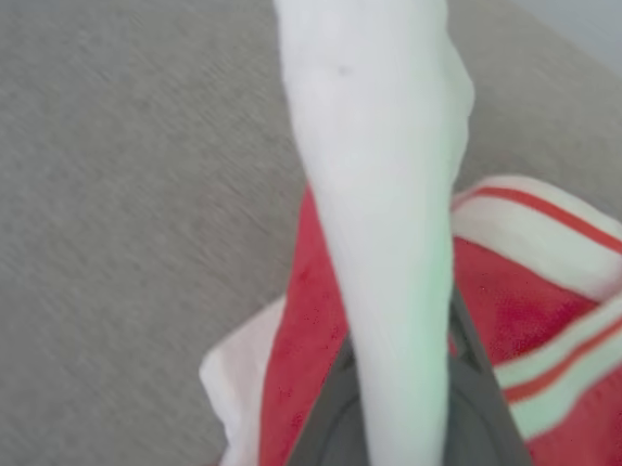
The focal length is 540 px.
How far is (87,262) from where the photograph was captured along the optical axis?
0.698 feet

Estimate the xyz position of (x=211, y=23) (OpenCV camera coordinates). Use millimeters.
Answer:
(-44, -94, 243)

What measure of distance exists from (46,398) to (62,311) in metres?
0.029

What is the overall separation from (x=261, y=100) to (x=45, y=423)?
0.141m

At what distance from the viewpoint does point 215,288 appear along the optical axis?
0.209 metres

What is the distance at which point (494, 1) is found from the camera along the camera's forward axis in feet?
0.834

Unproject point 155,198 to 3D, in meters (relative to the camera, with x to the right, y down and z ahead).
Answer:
(-0.059, -0.014, 0.218)

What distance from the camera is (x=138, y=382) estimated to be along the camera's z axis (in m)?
0.202

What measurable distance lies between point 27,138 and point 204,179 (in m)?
0.070

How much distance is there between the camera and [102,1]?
0.246 metres

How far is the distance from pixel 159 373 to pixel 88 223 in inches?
2.44

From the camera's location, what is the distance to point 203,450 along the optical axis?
19.6 centimetres

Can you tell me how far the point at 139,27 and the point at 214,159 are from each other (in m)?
0.073

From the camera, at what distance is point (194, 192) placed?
0.718 feet

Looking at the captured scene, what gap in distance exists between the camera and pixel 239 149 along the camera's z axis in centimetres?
22.4

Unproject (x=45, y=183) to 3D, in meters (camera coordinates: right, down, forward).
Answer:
(-0.100, -0.019, 0.221)

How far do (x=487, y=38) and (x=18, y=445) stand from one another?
0.249m

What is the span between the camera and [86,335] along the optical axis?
20.6 cm
